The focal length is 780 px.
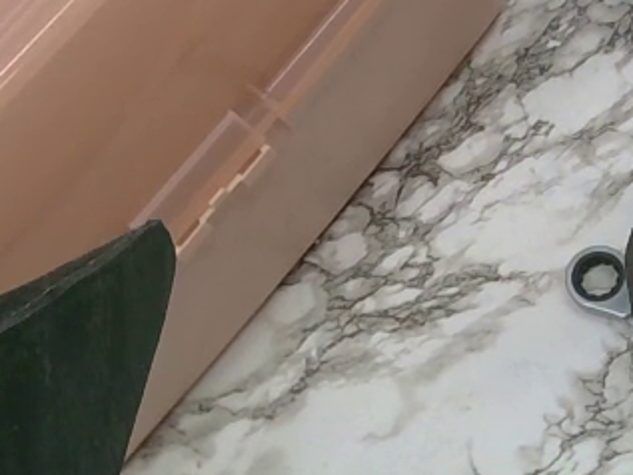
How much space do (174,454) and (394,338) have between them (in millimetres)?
142

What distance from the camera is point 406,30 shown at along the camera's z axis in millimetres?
408

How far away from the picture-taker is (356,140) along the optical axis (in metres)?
0.433

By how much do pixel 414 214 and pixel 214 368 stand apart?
14.5 centimetres

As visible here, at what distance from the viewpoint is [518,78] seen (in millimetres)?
448

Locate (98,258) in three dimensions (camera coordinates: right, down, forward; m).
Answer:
(-0.034, 0.003, 0.131)

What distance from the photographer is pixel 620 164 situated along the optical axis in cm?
39.5

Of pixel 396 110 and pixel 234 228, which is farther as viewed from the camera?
pixel 396 110

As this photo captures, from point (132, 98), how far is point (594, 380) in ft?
0.799

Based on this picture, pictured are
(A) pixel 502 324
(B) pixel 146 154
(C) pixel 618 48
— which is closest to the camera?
(B) pixel 146 154

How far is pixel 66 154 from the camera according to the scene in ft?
1.114

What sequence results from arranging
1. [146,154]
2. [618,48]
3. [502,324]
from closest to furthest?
[146,154] → [502,324] → [618,48]

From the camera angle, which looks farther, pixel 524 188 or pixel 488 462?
pixel 524 188

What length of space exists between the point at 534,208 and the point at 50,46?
0.807 feet

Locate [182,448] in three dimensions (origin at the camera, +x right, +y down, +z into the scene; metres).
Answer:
(-0.072, 0.115, 0.463)

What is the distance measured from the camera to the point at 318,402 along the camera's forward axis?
1.413 ft

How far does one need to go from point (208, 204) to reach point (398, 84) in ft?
0.427

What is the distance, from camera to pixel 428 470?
38.6 cm

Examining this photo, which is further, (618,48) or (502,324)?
(618,48)

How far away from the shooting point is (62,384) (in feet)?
0.378

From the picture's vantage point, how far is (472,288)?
1.348 feet

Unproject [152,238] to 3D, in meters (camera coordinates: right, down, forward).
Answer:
(-0.029, 0.000, 0.149)

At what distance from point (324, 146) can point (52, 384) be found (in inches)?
12.29
